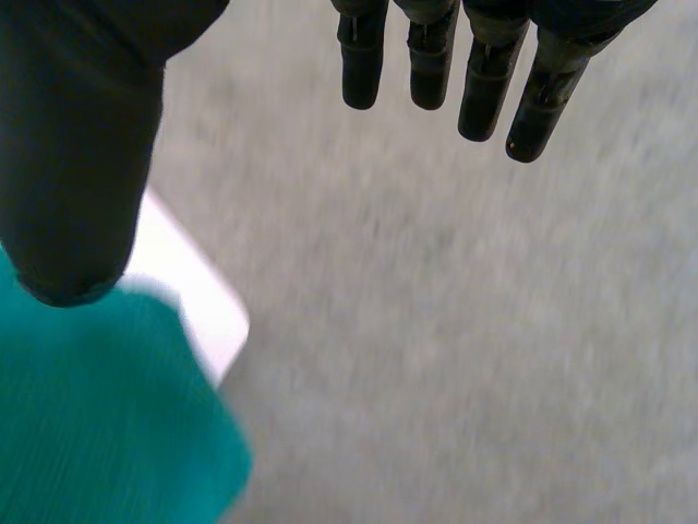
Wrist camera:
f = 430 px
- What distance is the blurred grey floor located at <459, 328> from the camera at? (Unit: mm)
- 582mm
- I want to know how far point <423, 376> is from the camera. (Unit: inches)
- 23.7in
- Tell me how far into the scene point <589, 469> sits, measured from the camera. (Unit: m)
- 0.625m
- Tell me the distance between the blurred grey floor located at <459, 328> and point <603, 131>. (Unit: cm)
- 29.9cm
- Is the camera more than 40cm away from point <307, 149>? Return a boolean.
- True
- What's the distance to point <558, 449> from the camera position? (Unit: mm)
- 619mm
